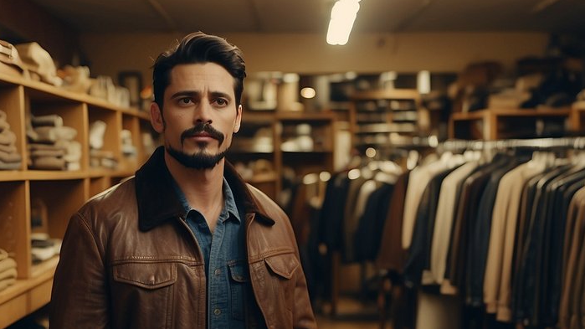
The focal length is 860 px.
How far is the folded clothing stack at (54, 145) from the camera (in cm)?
376.0
